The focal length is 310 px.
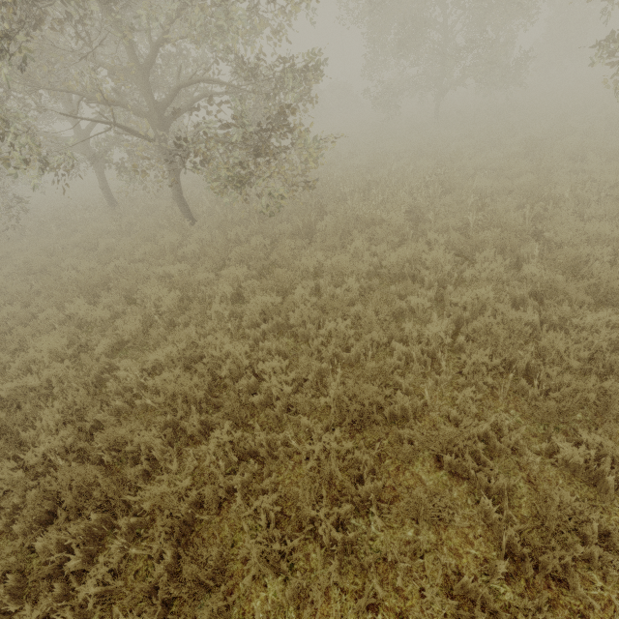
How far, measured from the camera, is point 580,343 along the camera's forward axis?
13.0 ft

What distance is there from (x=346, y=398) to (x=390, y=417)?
2.20ft

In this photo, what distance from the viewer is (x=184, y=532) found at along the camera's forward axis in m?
3.36

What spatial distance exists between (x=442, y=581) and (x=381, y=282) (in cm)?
493

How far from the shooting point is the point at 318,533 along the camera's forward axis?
118 inches

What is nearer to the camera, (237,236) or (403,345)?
(403,345)

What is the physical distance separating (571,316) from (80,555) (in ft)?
22.1

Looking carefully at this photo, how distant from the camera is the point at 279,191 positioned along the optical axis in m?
7.53

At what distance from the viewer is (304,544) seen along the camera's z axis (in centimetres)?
315

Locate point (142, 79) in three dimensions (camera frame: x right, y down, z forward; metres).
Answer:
(-4.67, -6.42, 8.66)

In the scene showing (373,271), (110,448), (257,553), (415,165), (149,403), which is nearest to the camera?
(257,553)

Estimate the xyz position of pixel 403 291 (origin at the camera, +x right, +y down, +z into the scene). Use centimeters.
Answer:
(175, -33, 574)

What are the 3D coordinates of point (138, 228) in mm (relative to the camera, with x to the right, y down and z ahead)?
(-6158, -2913, 11164)

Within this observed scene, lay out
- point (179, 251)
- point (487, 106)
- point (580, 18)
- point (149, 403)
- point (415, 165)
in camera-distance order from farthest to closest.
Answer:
point (580, 18), point (487, 106), point (415, 165), point (179, 251), point (149, 403)

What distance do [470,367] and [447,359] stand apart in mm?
603

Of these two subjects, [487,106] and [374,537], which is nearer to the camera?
[374,537]

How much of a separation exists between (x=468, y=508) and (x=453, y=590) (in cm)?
72

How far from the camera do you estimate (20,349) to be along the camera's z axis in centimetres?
675

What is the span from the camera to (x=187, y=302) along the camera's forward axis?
6.75m

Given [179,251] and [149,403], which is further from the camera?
[179,251]

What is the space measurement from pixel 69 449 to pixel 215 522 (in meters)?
2.45

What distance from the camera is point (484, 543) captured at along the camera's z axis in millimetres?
2912

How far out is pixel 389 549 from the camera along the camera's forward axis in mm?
2994
